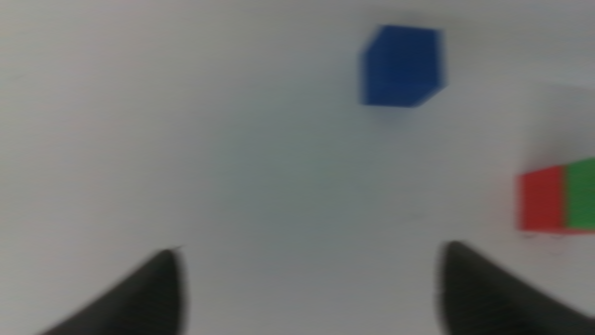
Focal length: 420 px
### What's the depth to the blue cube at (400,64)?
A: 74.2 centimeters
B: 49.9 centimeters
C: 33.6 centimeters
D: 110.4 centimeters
C

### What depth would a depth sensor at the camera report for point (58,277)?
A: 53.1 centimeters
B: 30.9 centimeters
B

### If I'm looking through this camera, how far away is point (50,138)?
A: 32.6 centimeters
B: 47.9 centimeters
A

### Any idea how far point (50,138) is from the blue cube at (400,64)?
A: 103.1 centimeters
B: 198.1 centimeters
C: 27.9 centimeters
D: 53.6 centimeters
C

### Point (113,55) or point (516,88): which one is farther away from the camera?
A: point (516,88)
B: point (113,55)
A

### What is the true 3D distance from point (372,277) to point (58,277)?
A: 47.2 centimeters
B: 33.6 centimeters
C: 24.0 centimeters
C

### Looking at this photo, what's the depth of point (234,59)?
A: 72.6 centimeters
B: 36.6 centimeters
B

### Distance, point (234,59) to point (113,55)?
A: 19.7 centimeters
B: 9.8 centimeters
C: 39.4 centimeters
B

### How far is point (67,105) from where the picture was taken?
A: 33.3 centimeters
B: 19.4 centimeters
A

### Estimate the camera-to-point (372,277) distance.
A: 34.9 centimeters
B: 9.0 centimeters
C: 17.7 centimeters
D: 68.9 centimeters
A

